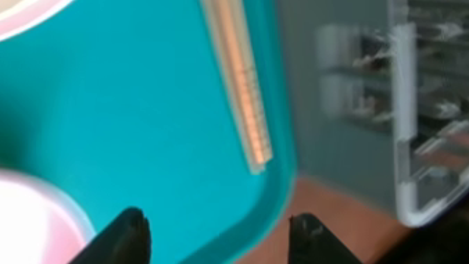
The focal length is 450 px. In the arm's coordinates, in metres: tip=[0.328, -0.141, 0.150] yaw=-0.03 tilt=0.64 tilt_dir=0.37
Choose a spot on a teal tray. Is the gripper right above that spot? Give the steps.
Teal tray: at (85, 104)
Where the gripper would land: (37, 79)
Error right in the image ≈ 0.023 m
Error up in the image ≈ -0.017 m
Image right, in the arm's axes = (cos(yaw), sin(yaw)) = (cos(-0.03), sin(-0.03)) = (1.000, -0.030)
Image up, in the arm's axes = (-sin(yaw), cos(yaw)) = (0.030, 1.000)
Move = error right * image right + error up * image up = 0.023 * (1.000, -0.030) + (-0.017) * (0.030, 1.000) = (0.022, -0.018) m
New position = tip + move = (0.328, -0.141) + (0.022, -0.018) = (0.350, -0.159) m
Length of the move = sqrt(0.022^2 + (-0.018)^2) = 0.028 m
Lined up (within 0.02 m)? 0.028 >= 0.02, so no
